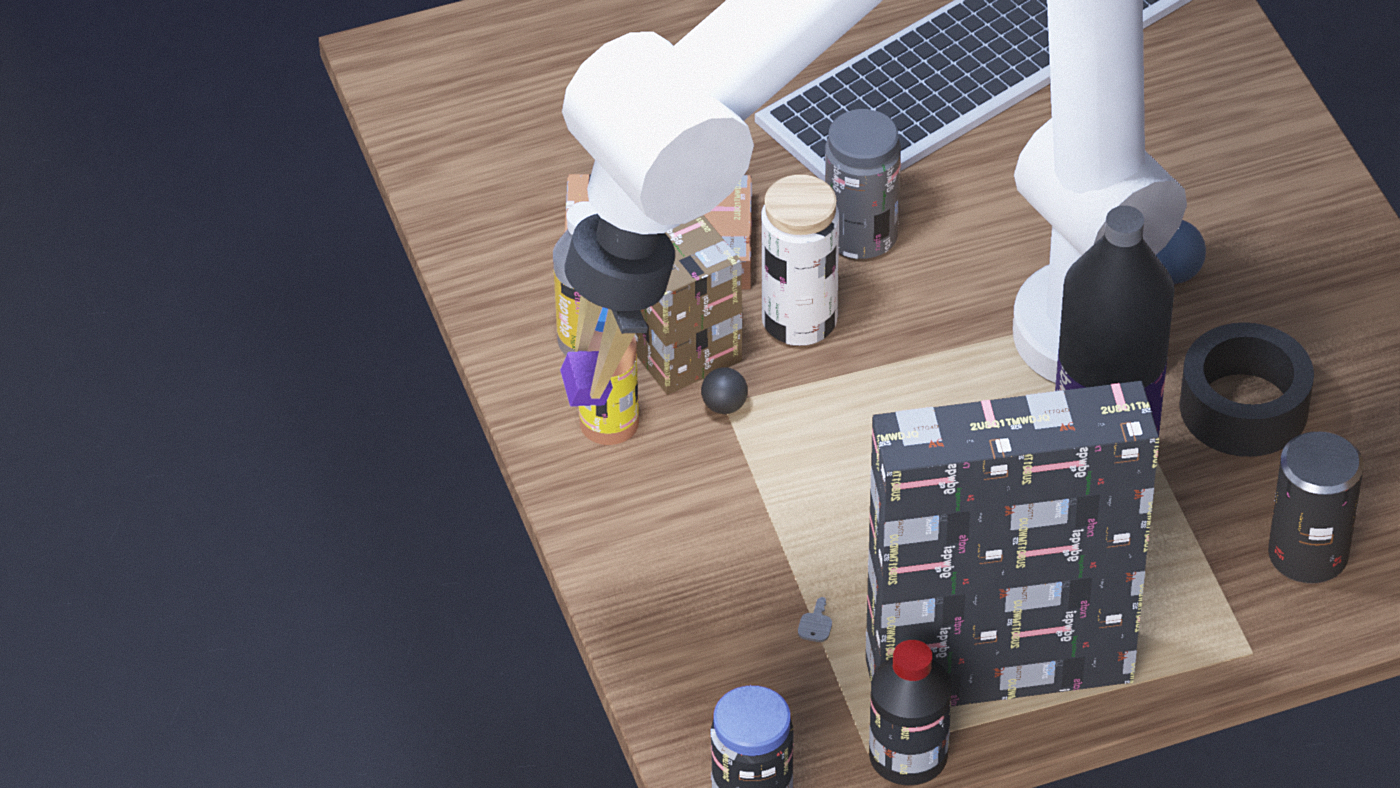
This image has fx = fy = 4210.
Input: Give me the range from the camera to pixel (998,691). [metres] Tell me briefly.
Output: About 3.35 metres.
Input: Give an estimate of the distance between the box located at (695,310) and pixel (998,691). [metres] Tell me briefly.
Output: 0.43 metres
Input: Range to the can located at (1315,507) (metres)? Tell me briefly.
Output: 3.36 metres.
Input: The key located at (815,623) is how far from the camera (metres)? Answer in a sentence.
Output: The depth is 3.41 metres.
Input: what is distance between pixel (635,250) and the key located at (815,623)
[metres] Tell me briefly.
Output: Roughly 0.43 metres in a straight line.
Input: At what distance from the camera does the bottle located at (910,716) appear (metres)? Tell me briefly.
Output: 3.24 metres.
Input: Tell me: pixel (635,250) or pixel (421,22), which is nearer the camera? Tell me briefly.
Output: Pixel (635,250), I think.
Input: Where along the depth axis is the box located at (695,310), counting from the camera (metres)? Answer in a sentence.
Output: Its depth is about 3.52 metres.
